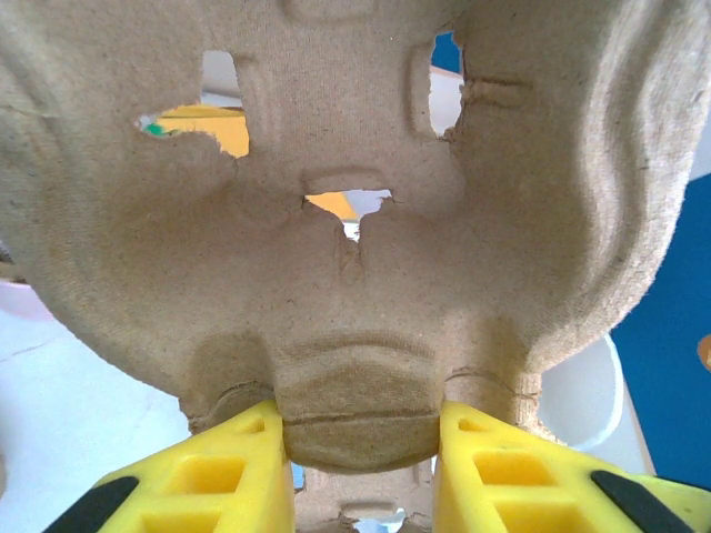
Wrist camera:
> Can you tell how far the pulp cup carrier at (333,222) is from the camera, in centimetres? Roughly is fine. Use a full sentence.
The camera is separated from the pulp cup carrier at (333,222) by 10 centimetres.
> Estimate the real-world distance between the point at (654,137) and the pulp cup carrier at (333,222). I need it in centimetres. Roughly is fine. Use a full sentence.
The distance separating the point at (654,137) and the pulp cup carrier at (333,222) is roughly 6 centimetres.
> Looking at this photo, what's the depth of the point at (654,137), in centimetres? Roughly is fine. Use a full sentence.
The distance between the lens and the point at (654,137) is 6 centimetres.
